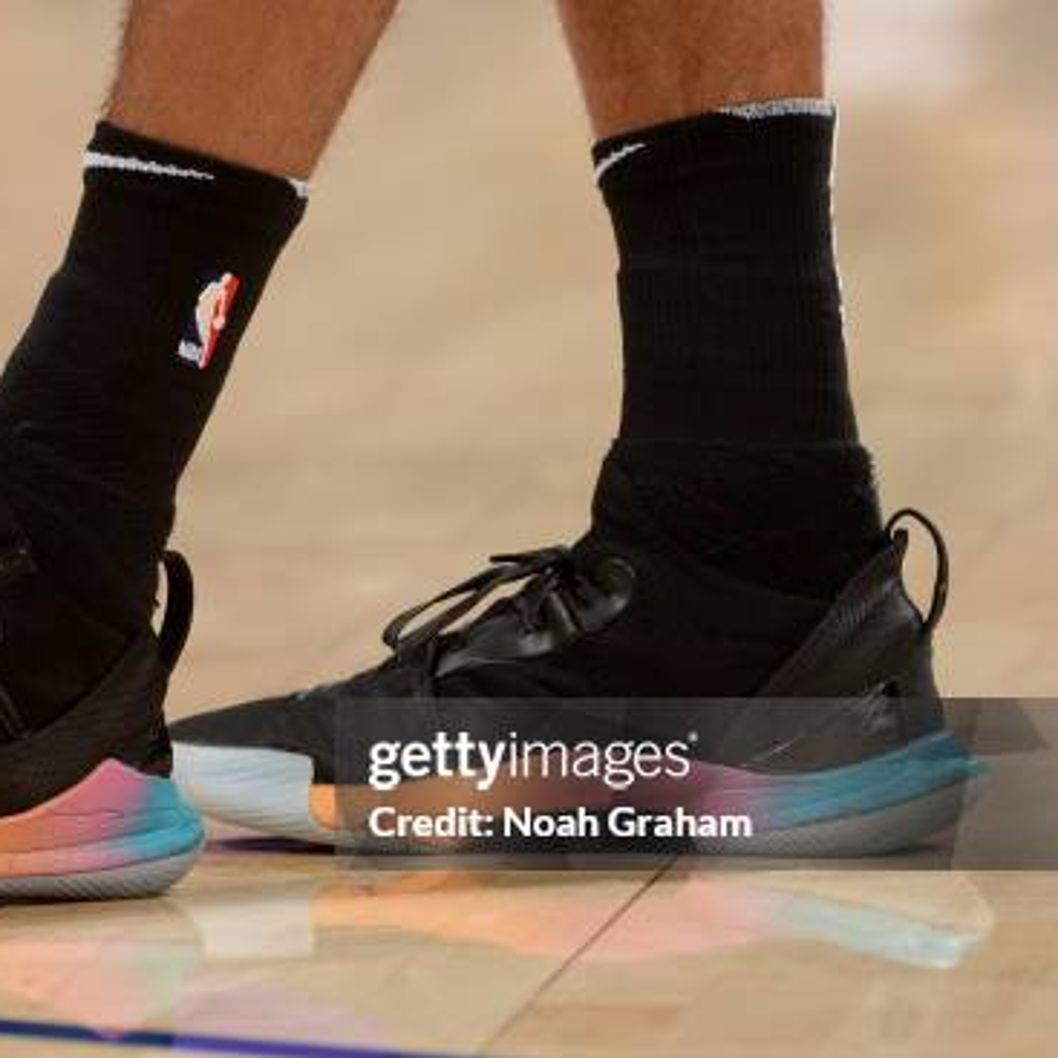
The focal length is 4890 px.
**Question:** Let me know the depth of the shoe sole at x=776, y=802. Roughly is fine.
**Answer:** 188 cm

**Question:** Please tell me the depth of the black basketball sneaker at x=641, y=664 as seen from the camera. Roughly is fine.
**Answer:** 190 cm

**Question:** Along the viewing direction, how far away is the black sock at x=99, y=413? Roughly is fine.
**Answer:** 179 cm

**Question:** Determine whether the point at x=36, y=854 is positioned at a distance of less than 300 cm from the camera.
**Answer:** yes

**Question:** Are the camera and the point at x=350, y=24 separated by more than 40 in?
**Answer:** yes

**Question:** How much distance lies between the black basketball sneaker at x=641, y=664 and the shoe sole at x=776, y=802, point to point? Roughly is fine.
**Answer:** 8 cm

